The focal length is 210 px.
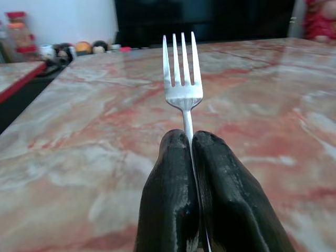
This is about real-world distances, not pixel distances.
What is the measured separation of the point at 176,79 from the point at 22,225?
0.612ft

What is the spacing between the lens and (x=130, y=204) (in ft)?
0.658

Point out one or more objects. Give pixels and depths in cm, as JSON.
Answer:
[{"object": "silver fork", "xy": [184, 93], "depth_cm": 12.9}]

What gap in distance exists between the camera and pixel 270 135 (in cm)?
28.0

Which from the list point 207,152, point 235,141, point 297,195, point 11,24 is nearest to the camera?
point 207,152

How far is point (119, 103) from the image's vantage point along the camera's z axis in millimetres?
404

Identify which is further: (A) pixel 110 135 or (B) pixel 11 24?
(B) pixel 11 24

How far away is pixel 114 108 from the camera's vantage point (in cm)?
38.3

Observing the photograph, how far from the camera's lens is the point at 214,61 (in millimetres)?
599

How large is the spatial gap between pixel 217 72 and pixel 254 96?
0.508 ft

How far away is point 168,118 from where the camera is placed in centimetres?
33.9

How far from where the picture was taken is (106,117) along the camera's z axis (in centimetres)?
35.6

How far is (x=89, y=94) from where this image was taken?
45.6 centimetres

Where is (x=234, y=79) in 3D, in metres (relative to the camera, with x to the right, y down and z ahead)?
(0.146, -0.099, 0.465)

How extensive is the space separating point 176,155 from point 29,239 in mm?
181

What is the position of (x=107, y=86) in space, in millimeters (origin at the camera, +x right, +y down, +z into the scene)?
(-138, -89, 491)

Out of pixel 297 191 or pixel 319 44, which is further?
pixel 319 44

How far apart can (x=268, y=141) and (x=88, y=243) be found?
0.748 feet
